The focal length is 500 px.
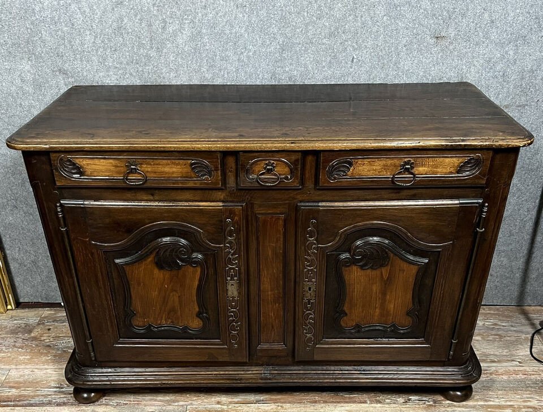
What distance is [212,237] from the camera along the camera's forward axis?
1154 mm

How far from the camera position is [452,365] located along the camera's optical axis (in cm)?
134

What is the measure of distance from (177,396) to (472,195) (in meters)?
0.95

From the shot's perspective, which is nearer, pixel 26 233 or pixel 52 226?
pixel 52 226

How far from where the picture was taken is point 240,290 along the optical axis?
4.02 ft

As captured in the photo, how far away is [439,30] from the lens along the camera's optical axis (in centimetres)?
135

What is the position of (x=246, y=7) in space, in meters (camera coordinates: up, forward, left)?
(0.53, 1.33, 0.07)

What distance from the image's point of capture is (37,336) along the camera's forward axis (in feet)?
5.31

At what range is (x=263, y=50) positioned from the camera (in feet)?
4.53

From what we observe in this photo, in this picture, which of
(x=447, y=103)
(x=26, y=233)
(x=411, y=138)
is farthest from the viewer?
(x=26, y=233)

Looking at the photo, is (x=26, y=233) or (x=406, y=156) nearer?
(x=406, y=156)

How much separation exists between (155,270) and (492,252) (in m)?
0.80

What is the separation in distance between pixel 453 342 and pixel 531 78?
76cm

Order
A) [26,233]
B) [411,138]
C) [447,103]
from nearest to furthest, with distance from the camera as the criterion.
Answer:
[411,138] → [447,103] → [26,233]

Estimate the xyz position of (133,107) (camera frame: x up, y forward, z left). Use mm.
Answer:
(238, 1210, 331)

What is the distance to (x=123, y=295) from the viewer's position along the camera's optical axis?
124 centimetres

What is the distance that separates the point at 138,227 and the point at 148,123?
234mm

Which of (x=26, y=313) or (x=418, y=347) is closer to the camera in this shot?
(x=418, y=347)

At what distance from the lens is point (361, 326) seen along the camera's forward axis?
1.28 metres

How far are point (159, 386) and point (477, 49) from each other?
1.27m

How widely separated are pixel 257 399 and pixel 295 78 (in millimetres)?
902

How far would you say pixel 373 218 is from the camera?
1.13m

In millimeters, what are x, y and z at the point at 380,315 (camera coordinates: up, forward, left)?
(-274, 1264, -275)
